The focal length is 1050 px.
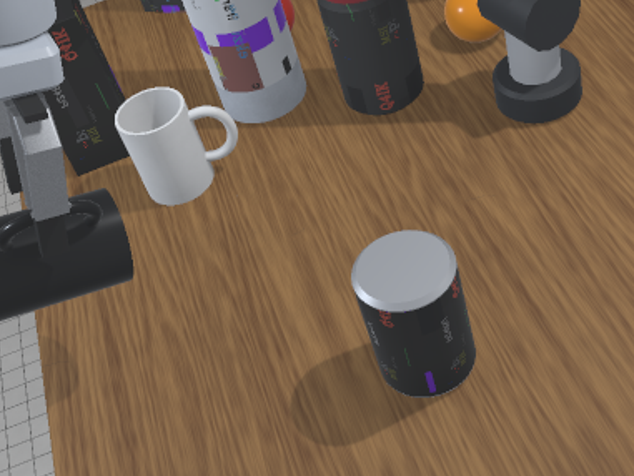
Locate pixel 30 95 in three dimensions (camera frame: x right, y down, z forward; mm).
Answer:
(-177, -88, 655)

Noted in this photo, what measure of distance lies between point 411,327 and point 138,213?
376 millimetres

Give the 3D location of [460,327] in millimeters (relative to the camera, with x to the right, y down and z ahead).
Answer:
(101, 63, 741)

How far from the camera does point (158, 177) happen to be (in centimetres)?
96.8

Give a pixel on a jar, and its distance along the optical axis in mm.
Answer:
[370, 29], 933 mm

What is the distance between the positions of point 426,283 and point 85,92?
445 millimetres

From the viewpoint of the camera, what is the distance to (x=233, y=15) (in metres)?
0.96

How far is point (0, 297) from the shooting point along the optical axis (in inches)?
29.16

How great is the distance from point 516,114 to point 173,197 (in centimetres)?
32.6

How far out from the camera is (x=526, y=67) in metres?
0.92

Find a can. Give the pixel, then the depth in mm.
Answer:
(415, 312), 703 mm

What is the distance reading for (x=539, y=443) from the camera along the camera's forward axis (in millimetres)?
730

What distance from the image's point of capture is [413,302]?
70.1 cm

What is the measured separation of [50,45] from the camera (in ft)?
2.12

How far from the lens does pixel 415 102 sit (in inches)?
39.89
